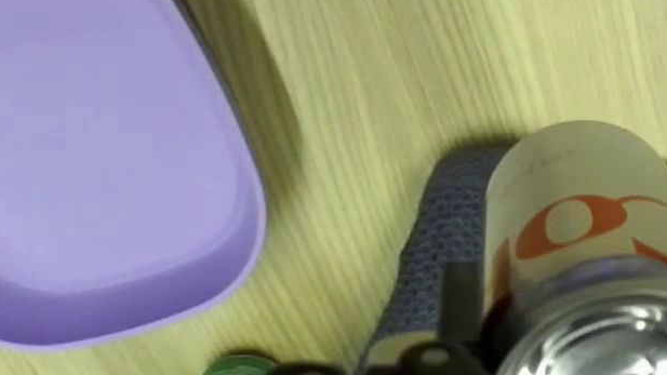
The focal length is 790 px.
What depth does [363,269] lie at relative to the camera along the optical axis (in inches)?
15.63

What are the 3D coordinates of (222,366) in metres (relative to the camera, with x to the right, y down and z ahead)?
(-0.057, 0.094, 0.426)

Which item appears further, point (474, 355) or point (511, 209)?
point (511, 209)

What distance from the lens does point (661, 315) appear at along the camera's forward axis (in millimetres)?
135

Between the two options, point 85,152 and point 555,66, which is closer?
point 555,66

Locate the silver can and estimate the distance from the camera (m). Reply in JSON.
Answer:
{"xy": [622, 292], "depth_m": 0.137}

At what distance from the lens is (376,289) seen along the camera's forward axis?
400mm

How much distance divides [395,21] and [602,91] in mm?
96

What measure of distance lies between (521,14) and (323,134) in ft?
0.343

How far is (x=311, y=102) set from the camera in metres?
0.368

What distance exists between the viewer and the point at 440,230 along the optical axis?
1.147 ft

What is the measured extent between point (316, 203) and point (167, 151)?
7.1 cm

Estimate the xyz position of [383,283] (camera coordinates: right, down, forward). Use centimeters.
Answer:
(2.5, 4.8, 39.8)

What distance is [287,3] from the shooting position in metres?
0.354

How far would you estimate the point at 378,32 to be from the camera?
34.9 cm

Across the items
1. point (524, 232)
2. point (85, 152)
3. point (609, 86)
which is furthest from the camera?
point (85, 152)

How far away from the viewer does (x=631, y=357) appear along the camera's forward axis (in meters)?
0.138

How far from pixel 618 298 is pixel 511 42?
0.221m
